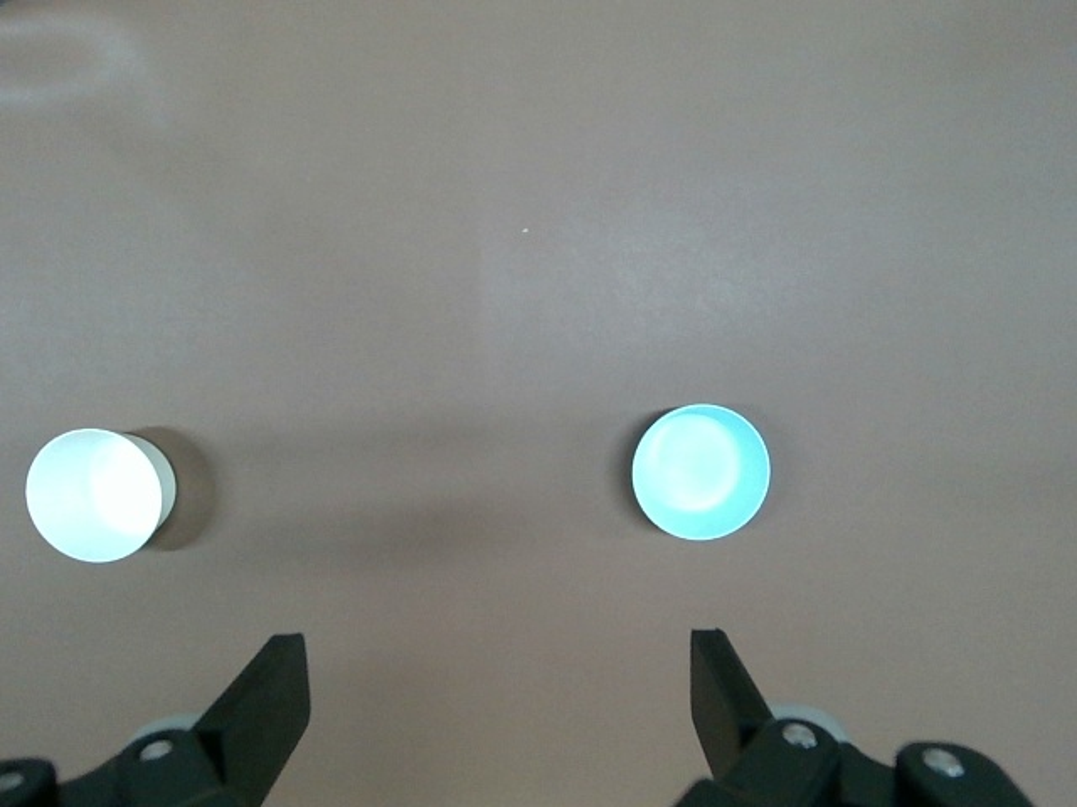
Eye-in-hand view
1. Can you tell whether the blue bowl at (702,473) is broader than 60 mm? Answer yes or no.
Yes.
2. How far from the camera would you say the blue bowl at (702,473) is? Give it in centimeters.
~59.8 cm.
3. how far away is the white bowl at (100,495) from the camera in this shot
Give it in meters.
~0.580 m.
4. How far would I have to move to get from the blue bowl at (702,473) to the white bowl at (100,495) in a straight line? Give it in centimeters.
~54.5 cm.
